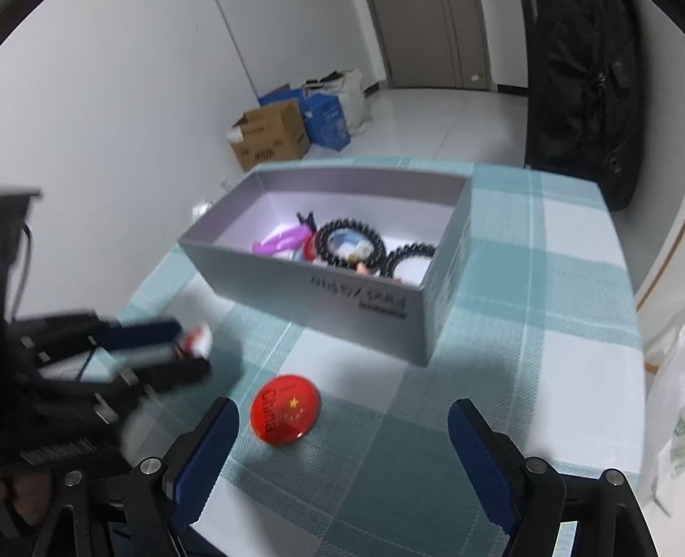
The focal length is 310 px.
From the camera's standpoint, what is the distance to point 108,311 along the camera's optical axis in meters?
0.823

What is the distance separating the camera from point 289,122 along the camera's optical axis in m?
1.029

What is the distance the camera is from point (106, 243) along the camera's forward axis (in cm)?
79.2

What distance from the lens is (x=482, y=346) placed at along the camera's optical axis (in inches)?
6.03

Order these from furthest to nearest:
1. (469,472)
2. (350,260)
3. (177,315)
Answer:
1. (177,315)
2. (350,260)
3. (469,472)

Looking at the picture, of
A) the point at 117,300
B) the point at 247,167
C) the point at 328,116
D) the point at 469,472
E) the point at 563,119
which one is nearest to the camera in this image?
the point at 469,472

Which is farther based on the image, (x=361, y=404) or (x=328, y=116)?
(x=328, y=116)

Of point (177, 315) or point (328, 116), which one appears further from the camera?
point (328, 116)

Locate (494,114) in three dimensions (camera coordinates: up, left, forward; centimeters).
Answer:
(100.3, -87.9, 146.2)

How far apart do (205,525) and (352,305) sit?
146mm

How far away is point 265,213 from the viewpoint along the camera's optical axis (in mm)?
270

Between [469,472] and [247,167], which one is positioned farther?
[247,167]

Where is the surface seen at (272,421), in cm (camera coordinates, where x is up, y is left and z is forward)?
(-7.4, 3.7, 14.5)

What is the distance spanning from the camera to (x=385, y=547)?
0.307 ft

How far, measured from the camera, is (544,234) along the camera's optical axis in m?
0.199

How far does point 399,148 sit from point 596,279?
1298 millimetres

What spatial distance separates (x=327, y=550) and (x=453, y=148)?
1.413m

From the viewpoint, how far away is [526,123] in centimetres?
132.6

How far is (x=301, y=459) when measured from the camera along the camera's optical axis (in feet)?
0.438

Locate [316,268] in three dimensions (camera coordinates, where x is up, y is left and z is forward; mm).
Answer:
(4, 12, 136)

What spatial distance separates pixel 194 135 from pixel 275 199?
1020mm

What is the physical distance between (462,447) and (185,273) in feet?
0.930

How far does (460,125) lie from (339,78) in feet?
2.152
